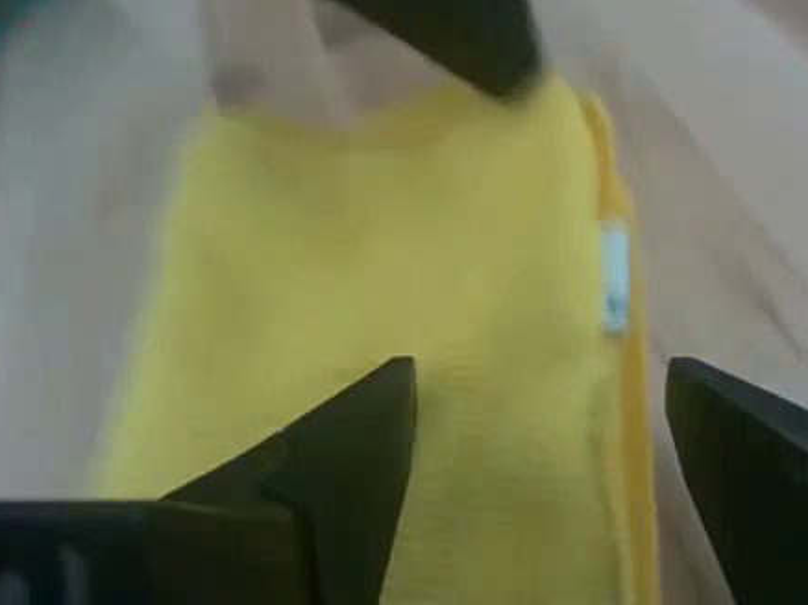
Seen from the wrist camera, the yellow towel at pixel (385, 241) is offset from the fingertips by 4 centimetres left.
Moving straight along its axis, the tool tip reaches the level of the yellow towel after 6 centimetres.
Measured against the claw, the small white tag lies right.
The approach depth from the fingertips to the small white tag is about 4 centimetres.
